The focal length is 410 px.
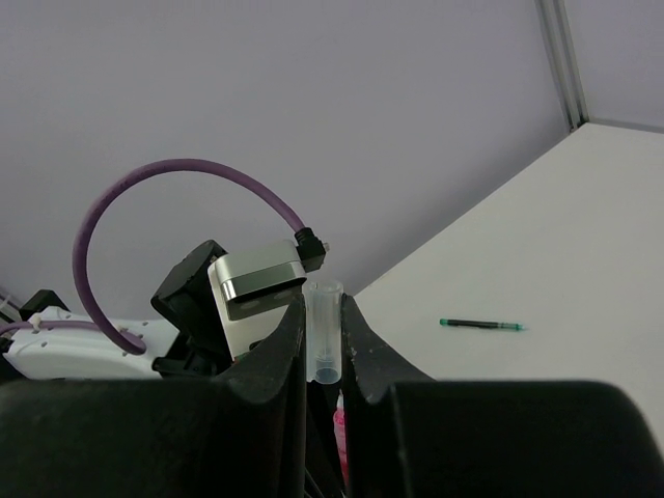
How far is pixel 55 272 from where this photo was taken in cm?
63.4

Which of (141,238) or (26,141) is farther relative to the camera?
(141,238)

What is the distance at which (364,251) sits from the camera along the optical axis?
0.804 metres

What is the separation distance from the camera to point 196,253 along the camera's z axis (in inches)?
11.36

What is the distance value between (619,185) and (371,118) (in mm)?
402

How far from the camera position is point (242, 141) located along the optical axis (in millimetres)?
644

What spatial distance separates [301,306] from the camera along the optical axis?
133 mm

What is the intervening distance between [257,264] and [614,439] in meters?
0.180

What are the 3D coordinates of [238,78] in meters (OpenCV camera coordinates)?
(-0.138, -0.257, 0.605)

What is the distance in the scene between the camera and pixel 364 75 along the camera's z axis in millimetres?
664

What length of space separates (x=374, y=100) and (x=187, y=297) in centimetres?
53.2

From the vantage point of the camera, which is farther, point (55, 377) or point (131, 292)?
point (131, 292)

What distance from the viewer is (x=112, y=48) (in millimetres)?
539

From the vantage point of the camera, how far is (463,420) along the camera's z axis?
0.033 meters

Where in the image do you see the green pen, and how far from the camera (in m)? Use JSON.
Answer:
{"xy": [482, 325], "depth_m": 0.557}

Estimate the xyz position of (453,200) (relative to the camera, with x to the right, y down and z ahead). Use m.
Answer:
(0.251, -0.100, 0.823)

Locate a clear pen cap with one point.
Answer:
(323, 348)

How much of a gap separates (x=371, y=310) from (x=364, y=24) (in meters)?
0.464

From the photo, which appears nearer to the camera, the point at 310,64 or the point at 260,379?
the point at 260,379
